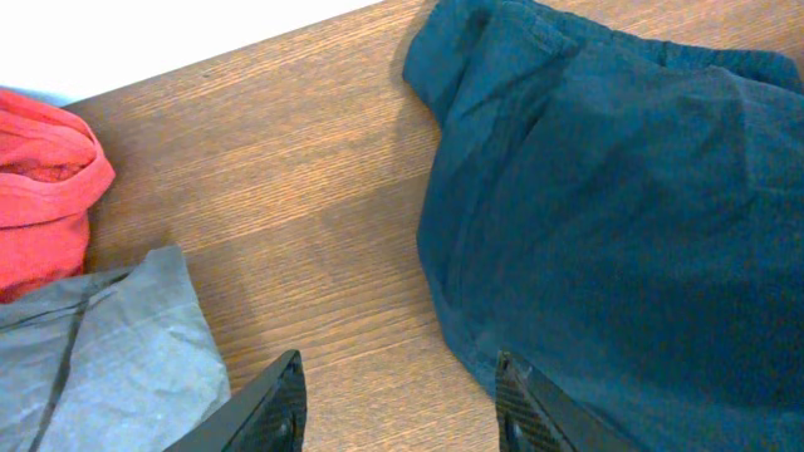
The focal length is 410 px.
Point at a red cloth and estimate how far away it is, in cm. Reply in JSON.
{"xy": [57, 173], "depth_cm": 28.2}
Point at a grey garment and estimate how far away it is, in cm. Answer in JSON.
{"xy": [109, 357], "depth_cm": 23.2}
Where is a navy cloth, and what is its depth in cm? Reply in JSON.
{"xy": [612, 225], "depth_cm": 24.9}
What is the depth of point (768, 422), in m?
0.218
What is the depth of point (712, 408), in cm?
22.3
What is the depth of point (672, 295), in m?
0.235
